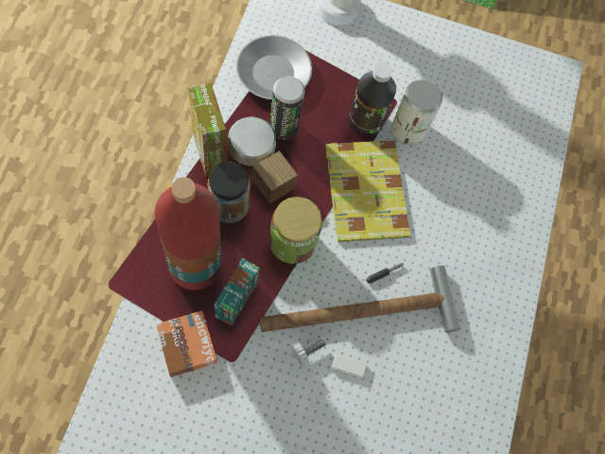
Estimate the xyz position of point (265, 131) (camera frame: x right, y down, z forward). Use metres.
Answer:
(-0.066, -0.168, 1.276)

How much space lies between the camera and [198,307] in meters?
1.19

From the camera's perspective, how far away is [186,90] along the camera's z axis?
7.224 feet

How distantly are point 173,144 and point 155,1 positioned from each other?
20.43 inches

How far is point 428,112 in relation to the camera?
4.019 feet

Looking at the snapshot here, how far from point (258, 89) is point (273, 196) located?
224 mm

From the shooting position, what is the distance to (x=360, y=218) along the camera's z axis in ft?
4.13

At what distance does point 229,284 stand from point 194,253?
0.11 m

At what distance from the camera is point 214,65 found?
2.24 metres

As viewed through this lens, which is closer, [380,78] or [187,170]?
[380,78]

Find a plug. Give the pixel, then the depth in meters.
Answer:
(382,273), 1.223 meters

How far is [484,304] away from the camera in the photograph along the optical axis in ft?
4.05

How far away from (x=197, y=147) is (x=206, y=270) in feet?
0.87

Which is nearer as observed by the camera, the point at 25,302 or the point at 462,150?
the point at 462,150

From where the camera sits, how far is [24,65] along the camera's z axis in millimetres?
2183

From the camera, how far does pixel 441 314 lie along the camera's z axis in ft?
3.94

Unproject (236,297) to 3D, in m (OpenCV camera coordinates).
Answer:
(-0.101, 0.109, 1.114)

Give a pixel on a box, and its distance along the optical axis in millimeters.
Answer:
(186, 343), 1132 millimeters
